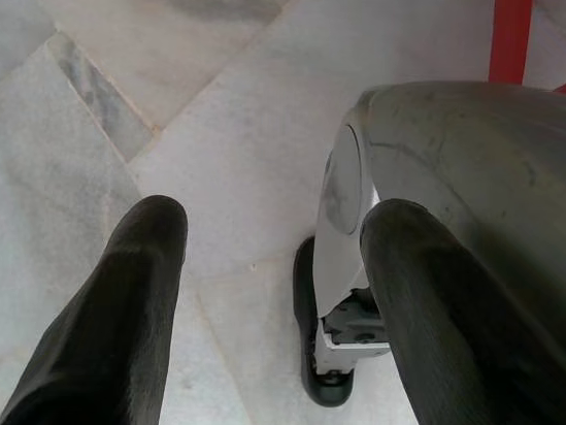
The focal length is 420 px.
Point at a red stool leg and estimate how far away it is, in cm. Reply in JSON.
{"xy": [513, 0], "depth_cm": 37.5}
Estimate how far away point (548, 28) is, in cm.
50.3
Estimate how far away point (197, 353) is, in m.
0.522
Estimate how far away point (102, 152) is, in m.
0.539
